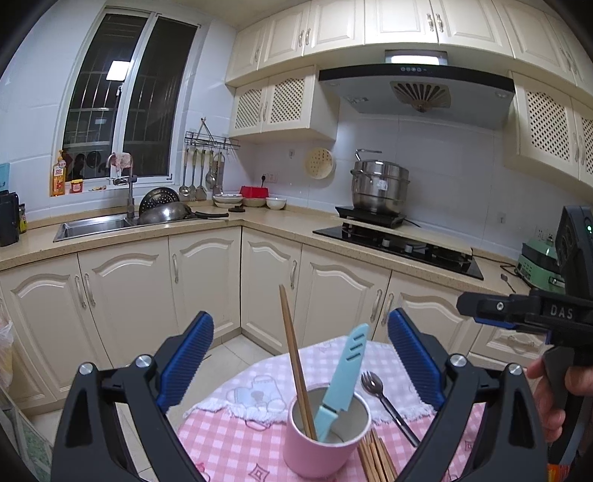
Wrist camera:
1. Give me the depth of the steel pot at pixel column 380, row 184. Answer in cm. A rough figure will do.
Approximately 96 centimetres.
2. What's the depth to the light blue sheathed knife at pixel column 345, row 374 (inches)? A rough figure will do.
Approximately 8 inches.
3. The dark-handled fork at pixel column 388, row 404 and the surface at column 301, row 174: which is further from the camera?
The surface at column 301, row 174.
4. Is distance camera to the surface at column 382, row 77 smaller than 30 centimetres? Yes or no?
No.
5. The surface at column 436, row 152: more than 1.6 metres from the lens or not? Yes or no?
No.
